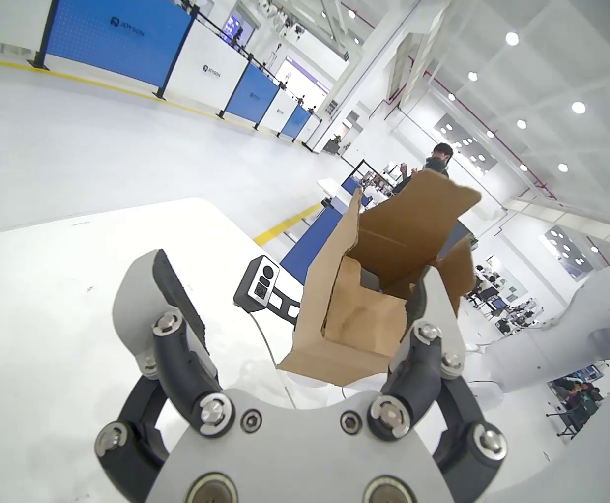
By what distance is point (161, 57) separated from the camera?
271.4 centimetres

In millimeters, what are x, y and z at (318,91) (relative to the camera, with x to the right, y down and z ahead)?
(343, -4133, 6051)

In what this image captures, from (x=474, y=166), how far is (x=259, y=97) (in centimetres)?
576.2

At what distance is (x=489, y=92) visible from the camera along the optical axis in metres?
4.972

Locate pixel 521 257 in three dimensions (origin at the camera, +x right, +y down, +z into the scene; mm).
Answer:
(5393, 132, 5680)

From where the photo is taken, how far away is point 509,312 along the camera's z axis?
216.23 inches

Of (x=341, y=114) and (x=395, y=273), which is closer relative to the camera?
(x=395, y=273)

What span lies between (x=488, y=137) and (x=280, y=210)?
6.351 m

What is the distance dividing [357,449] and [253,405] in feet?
0.096

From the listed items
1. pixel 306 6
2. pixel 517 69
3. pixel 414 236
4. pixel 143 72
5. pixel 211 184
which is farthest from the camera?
pixel 306 6

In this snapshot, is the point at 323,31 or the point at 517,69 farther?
the point at 323,31

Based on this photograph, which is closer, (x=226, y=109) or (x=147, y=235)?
(x=147, y=235)

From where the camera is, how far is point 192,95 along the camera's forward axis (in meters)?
3.453

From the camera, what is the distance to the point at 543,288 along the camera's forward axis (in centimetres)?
533.5

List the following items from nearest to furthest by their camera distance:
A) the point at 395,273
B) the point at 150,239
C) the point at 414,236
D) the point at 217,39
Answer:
1. the point at 414,236
2. the point at 395,273
3. the point at 150,239
4. the point at 217,39

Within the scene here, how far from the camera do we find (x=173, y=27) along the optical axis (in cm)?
255.8

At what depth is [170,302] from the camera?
0.084 m

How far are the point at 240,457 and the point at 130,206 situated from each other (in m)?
1.831

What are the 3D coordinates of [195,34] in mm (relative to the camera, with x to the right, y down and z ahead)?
(-1384, -2769, 2846)

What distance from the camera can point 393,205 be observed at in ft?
0.470

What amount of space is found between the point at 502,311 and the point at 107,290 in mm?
7395

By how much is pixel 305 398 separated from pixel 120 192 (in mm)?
1747

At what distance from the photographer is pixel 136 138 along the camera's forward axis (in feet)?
6.792
